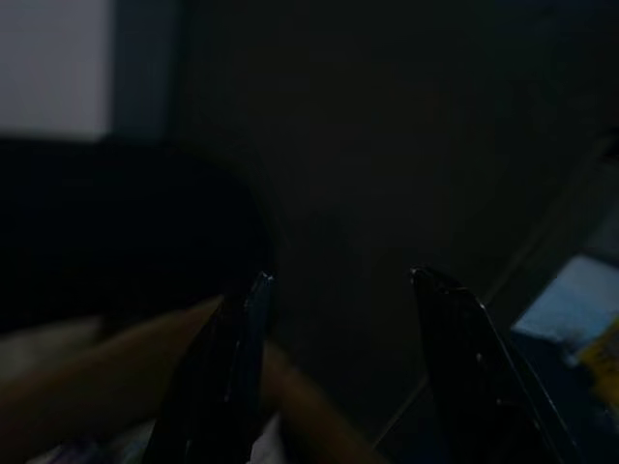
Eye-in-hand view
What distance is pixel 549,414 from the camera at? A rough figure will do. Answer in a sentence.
From the viewpoint of this photo, pixel 549,414 is 6 centimeters away.

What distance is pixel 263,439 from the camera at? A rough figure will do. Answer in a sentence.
From the viewpoint of this photo, pixel 263,439 is 37 centimeters away.

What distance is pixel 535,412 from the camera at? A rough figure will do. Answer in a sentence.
From the viewpoint of this photo, pixel 535,412 is 6 centimeters away.

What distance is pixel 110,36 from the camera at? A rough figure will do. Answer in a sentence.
From the viewpoint of this photo, pixel 110,36 is 38 centimeters away.

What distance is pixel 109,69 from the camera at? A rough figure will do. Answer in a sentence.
From the viewpoint of this photo, pixel 109,69 is 40 centimeters away.

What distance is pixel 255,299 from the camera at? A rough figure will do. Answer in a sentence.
From the viewpoint of this photo, pixel 255,299 is 9 centimeters away.

